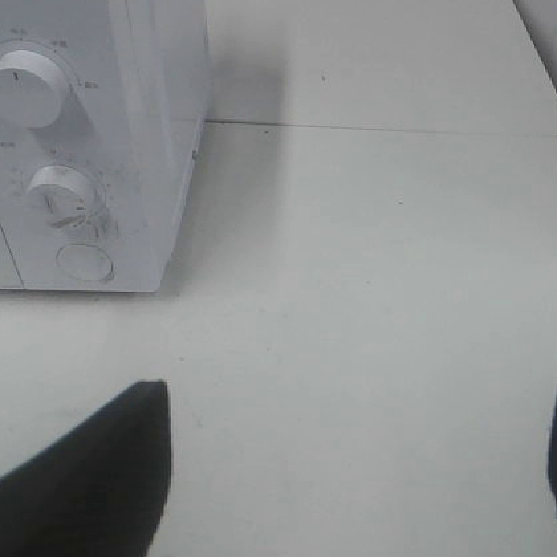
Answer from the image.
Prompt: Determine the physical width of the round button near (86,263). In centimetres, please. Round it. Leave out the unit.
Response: 4

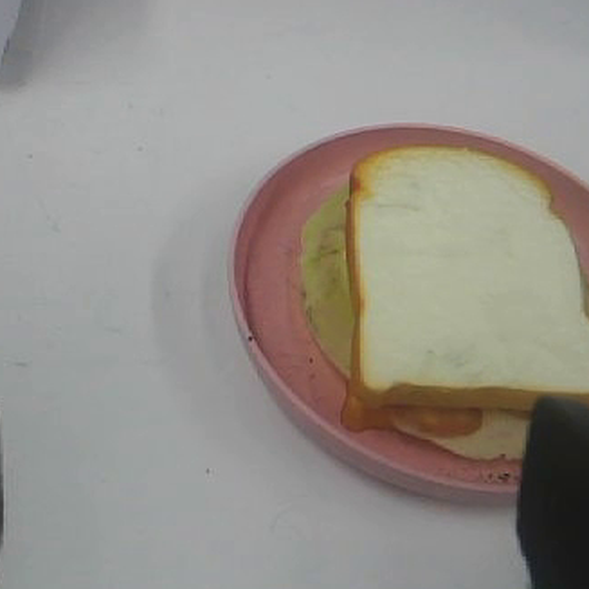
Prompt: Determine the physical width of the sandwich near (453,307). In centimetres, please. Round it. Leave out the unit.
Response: 12

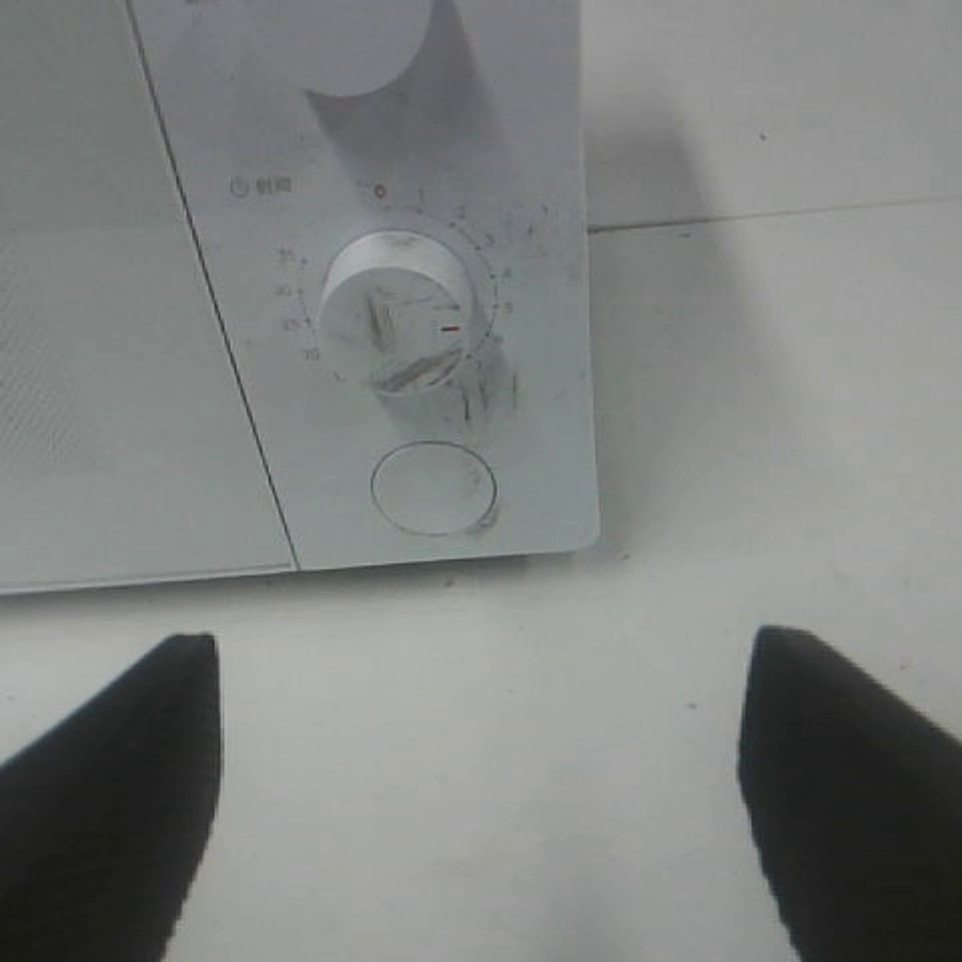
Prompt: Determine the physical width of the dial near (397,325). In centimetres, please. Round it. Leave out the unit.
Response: 4

